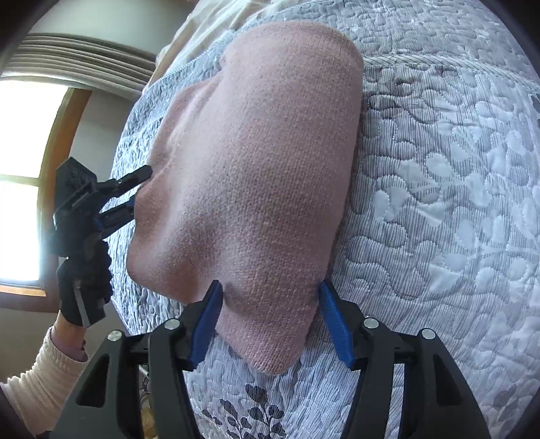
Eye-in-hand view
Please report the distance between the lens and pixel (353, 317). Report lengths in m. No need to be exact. about 0.08 m
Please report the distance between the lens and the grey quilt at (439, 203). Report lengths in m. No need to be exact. about 0.10 m
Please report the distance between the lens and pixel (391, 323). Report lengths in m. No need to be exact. about 0.11 m
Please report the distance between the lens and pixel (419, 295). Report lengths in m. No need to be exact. about 0.10 m
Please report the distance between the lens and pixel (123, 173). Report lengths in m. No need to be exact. about 0.47 m
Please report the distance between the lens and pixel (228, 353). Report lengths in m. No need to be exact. about 0.18 m
